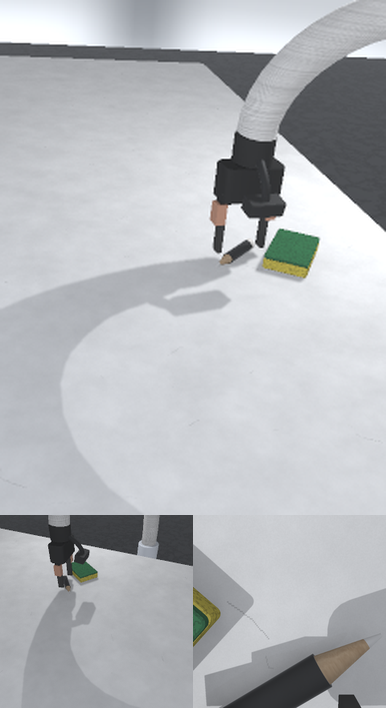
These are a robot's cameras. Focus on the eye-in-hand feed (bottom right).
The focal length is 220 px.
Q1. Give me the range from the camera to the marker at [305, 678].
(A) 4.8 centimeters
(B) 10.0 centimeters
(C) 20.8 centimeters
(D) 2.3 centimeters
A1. B

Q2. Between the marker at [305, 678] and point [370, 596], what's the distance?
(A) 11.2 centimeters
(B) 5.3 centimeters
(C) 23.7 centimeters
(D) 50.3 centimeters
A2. B

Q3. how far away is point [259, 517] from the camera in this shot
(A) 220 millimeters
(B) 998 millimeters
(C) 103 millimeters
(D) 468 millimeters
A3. C

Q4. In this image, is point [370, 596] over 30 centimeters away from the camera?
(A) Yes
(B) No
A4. B

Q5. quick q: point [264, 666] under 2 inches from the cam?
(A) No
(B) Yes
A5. A

